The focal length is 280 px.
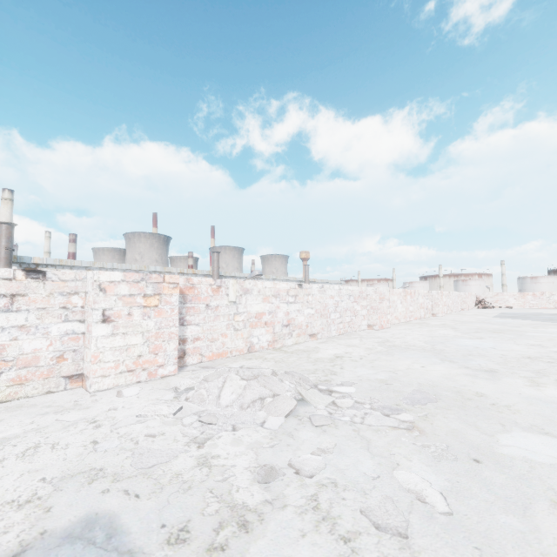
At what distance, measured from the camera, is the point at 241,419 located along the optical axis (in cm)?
137

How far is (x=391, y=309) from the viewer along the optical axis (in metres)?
6.15

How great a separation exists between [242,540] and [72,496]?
569mm

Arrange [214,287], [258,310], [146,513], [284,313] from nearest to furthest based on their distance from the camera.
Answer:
[146,513] < [214,287] < [258,310] < [284,313]

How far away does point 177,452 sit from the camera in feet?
3.59

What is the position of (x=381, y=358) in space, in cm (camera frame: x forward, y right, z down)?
(279, 103, 80)

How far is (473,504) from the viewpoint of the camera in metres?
0.81

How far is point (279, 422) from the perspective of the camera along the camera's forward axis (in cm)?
133

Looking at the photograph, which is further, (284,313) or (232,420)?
(284,313)

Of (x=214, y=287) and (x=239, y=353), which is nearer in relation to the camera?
(x=214, y=287)

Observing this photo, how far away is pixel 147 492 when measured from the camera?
88 centimetres

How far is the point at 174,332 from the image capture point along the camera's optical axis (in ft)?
7.35

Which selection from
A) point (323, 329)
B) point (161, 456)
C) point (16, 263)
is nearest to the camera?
point (161, 456)

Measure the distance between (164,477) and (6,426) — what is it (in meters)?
1.01

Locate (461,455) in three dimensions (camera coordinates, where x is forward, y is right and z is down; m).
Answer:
(1.06, 0.70, 0.68)

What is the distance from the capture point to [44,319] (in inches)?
71.2

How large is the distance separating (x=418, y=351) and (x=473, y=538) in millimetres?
2661

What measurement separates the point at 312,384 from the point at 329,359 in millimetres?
967

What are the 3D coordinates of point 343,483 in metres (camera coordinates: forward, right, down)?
(0.91, 0.21, 0.67)

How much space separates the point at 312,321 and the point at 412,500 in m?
3.14

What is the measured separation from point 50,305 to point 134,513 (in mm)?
1584

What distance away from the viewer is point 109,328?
1.90m

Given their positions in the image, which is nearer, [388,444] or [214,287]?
[388,444]
